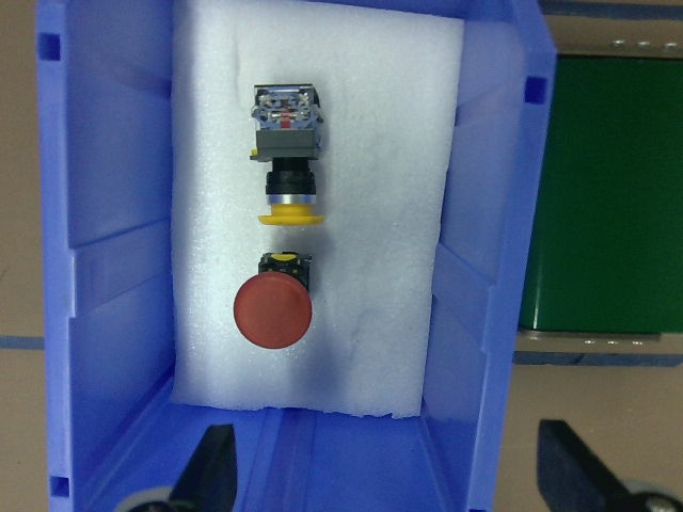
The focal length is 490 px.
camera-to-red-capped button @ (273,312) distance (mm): 238
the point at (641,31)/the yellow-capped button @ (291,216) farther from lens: point at (641,31)
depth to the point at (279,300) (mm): 238
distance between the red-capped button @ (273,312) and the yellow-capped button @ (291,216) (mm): 64
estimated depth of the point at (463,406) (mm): 241
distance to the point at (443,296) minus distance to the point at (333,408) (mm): -43
